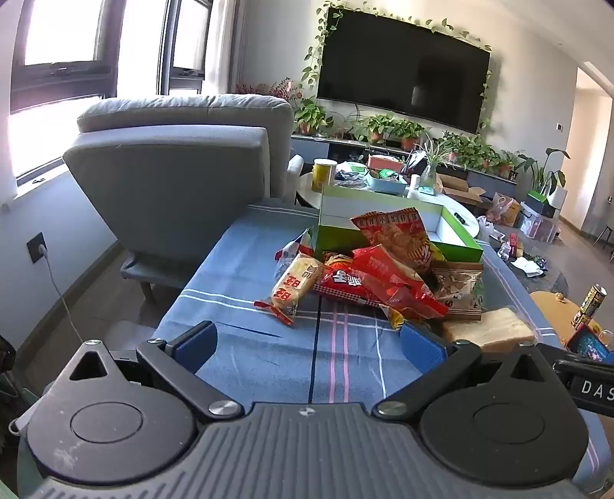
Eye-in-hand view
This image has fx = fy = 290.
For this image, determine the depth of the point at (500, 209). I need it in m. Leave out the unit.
2.01
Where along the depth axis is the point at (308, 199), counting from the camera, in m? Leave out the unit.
0.86
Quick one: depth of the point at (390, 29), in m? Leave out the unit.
1.66
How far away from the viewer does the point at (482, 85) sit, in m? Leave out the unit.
1.81
